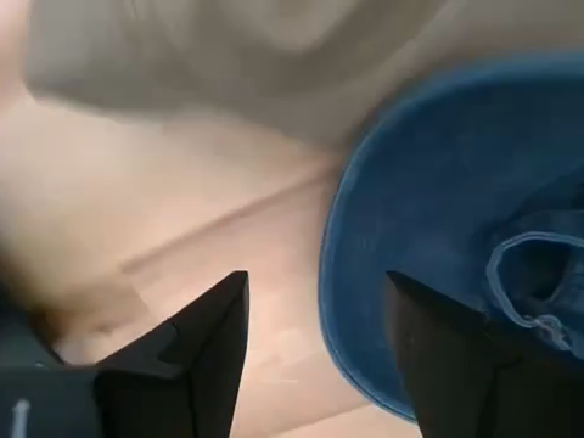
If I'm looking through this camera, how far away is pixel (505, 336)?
Somewhere near 69 mm.
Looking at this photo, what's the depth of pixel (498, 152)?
Pixel (498, 152) sits about 152 mm away.
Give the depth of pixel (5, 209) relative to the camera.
Roughly 200 mm from the viewpoint.
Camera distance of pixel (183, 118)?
Maybe 183 mm.
